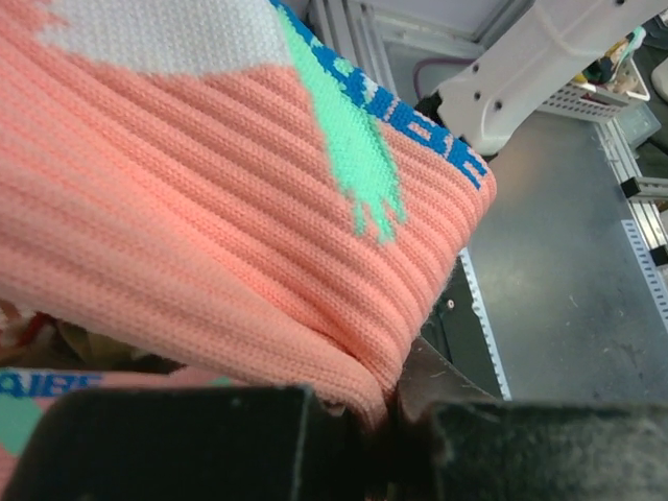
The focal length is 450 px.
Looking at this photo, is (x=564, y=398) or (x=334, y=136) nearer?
(x=334, y=136)

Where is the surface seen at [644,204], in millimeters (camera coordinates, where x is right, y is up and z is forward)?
(538, 81, 728)

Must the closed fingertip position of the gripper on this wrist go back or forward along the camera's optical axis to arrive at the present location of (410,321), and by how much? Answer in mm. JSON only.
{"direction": "back", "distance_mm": 59}

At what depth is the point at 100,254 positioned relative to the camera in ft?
0.234

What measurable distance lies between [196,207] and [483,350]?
0.460m

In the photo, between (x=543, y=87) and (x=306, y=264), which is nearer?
(x=306, y=264)

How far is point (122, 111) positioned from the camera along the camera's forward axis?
7.8cm

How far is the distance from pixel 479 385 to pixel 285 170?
0.170 feet

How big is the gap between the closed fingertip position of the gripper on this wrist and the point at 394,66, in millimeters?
549

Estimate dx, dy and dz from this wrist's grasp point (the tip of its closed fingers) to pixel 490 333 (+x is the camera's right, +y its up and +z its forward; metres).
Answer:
(0.163, -0.075, 0.350)

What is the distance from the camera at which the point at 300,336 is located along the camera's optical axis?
0.082 m

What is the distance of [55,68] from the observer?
0.244 ft

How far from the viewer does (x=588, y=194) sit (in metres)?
0.679

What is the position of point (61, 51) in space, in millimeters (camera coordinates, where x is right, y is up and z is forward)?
(-43, 31, 75)

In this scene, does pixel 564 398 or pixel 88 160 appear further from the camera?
pixel 564 398

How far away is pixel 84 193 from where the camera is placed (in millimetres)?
73

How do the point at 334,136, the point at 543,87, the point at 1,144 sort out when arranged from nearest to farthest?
the point at 1,144
the point at 334,136
the point at 543,87

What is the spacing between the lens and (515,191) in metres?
0.612

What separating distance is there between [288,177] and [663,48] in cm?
428.1

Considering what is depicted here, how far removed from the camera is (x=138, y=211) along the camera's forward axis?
0.076 m

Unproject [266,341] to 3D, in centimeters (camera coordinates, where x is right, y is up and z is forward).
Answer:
(-1.1, -1.6, 7.9)

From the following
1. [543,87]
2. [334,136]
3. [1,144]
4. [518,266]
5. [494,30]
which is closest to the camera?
[1,144]

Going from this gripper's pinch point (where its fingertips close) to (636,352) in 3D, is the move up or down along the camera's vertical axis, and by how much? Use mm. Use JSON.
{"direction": "down", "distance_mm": 121}

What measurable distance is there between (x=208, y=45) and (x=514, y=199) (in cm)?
58.8

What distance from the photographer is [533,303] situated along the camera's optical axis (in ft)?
1.781

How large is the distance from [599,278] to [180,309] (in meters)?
0.672

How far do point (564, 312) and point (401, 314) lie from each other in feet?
1.811
